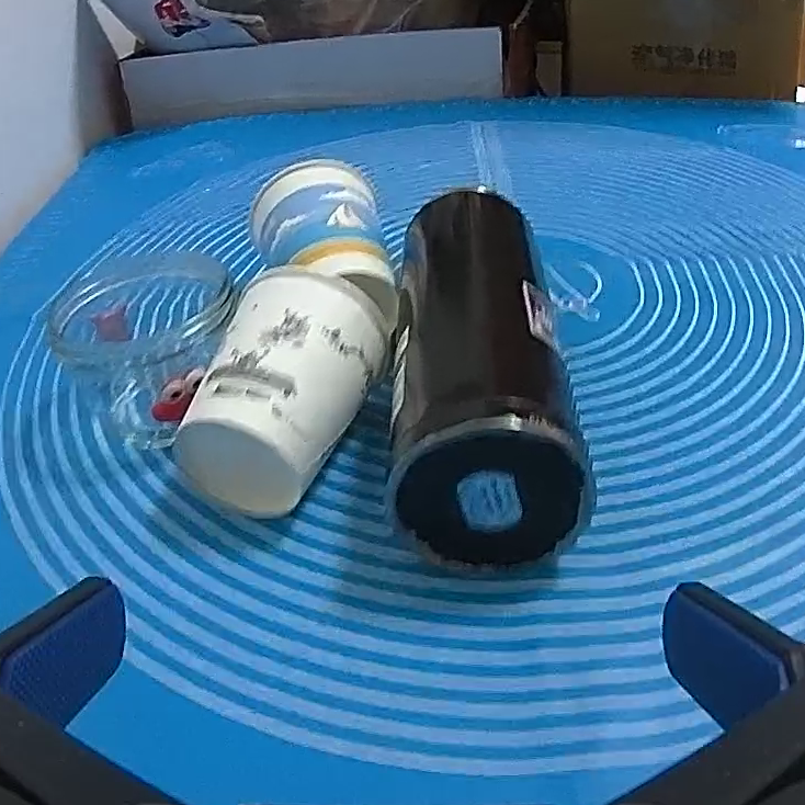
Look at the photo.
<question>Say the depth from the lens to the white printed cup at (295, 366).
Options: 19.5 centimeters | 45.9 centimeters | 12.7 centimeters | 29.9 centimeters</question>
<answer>29.9 centimeters</answer>
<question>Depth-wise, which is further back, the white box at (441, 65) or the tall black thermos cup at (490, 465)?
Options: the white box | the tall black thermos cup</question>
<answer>the white box</answer>
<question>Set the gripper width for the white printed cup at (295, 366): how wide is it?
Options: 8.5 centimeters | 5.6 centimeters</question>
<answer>5.6 centimeters</answer>
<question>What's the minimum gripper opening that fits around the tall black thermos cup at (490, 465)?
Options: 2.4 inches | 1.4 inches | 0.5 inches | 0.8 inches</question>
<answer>2.4 inches</answer>
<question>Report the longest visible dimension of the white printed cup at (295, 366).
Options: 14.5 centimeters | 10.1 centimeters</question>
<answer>10.1 centimeters</answer>
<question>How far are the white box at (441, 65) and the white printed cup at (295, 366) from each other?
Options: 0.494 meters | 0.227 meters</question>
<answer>0.494 meters</answer>
